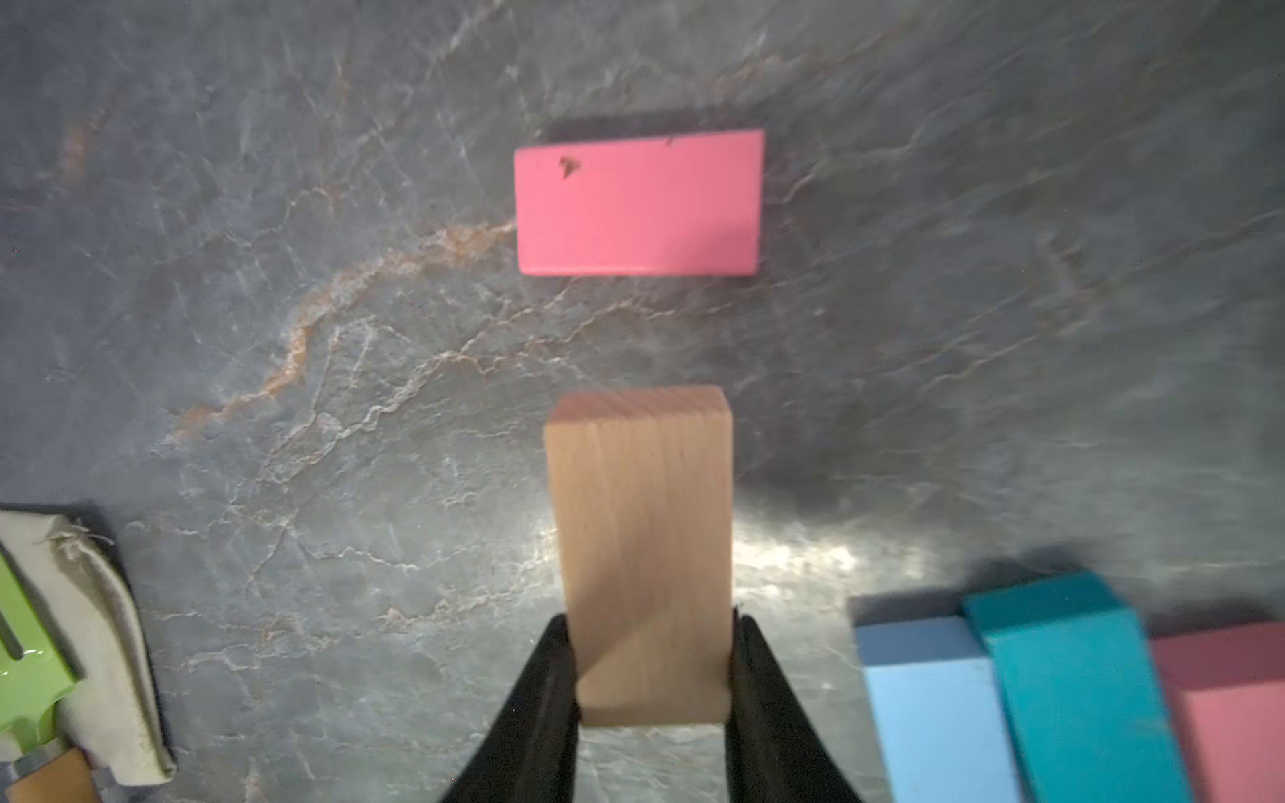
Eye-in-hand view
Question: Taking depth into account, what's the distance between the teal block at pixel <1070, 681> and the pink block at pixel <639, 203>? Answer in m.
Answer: Straight line: 0.146 metres.

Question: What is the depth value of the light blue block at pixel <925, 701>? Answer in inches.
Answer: It's 4.5 inches away.

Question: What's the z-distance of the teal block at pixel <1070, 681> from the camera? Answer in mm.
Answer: That's 105 millimetres.

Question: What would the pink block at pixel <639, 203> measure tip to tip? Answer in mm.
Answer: 60 millimetres or so.

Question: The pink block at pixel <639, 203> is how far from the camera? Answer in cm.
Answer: Looks like 10.7 centimetres.

